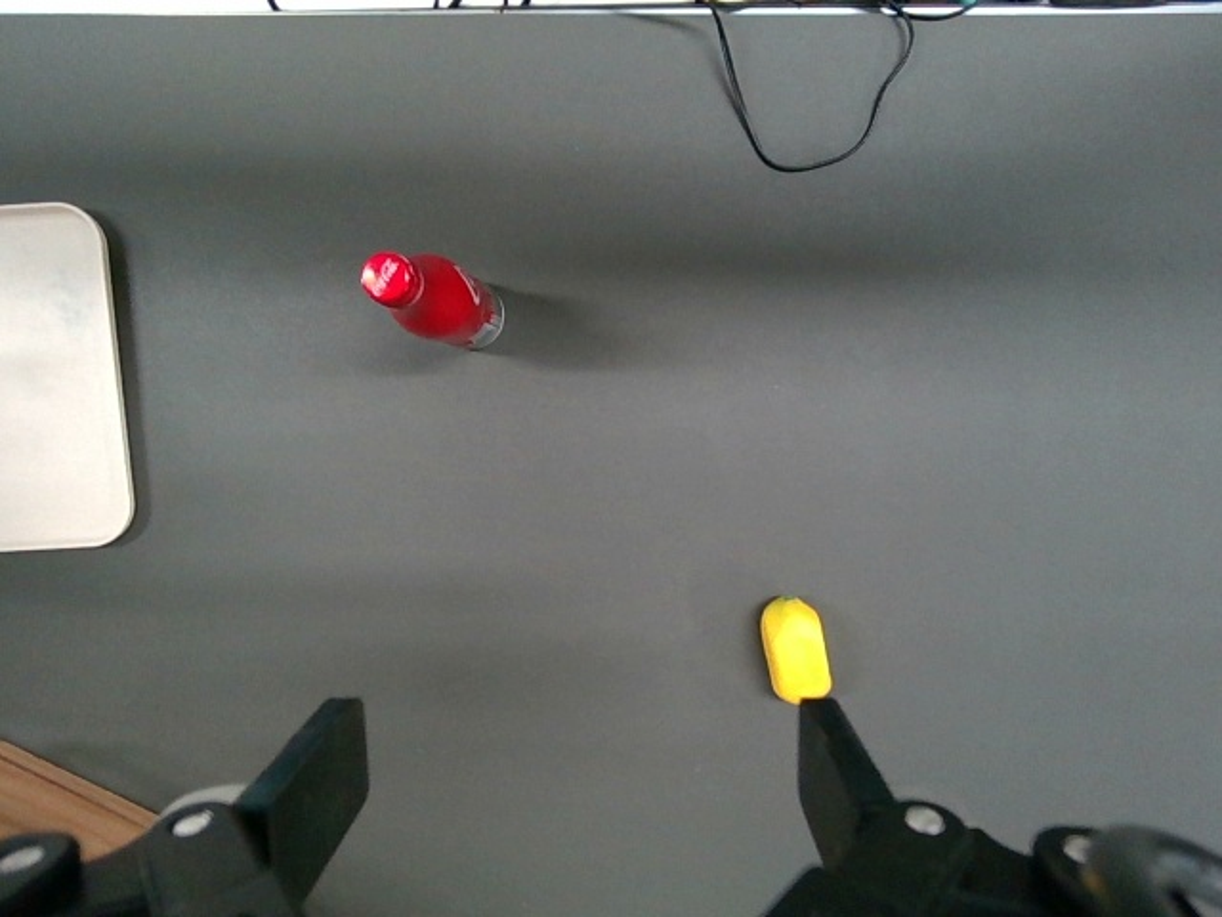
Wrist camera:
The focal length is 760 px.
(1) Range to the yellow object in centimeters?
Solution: 57.9 cm
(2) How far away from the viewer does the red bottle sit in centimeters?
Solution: 44.0 cm
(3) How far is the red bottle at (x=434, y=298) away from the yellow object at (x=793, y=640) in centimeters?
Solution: 36.2 cm
